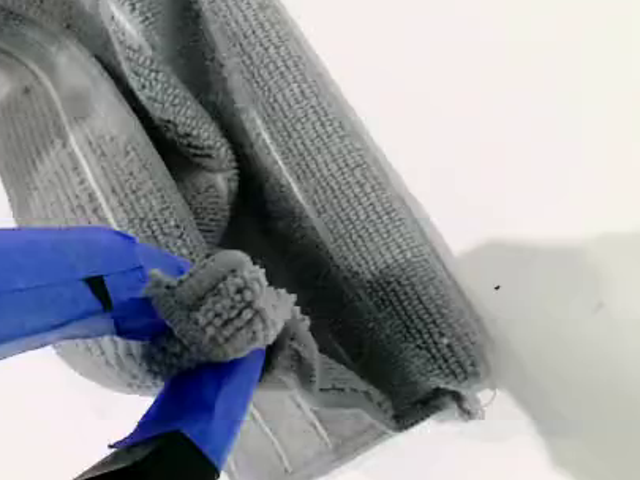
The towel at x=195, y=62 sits 17.5 cm from the camera.
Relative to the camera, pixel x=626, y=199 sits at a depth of 16.7 cm.
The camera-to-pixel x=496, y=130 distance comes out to 17.6 cm.
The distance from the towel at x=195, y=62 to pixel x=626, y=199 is 10.7 cm.
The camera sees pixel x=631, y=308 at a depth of 16.9 cm.
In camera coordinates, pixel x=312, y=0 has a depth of 18.6 cm.
